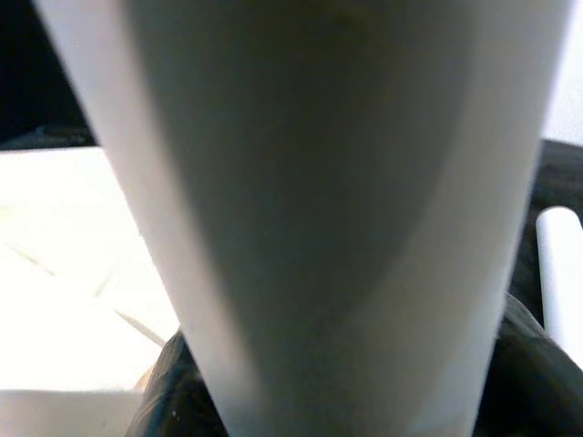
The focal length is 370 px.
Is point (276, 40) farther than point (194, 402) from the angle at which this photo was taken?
No

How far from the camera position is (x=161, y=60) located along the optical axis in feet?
0.140

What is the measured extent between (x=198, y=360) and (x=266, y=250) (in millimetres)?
28

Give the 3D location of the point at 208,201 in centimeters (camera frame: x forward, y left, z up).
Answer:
(4.9, 1.1, 0.2)

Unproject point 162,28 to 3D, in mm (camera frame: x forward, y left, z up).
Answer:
(41, 14, 21)

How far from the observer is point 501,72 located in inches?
1.81

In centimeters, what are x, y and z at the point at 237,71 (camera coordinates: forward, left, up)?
(4.2, 0.6, 1.6)

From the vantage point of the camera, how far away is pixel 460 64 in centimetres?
4.2

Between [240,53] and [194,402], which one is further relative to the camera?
[194,402]

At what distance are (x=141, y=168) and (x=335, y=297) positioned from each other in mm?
33

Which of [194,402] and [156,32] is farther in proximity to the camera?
[194,402]

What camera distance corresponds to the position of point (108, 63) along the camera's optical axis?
0.153 feet

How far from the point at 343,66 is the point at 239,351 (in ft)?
0.146

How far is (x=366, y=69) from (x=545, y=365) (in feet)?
0.182

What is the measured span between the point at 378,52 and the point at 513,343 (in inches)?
2.13

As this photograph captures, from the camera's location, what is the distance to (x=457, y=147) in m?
0.046

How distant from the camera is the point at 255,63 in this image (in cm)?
4.1

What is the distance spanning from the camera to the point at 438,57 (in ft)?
0.135

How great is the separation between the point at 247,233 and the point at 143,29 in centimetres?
2.7

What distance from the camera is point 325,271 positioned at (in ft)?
0.161

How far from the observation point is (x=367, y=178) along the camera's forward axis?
45 millimetres
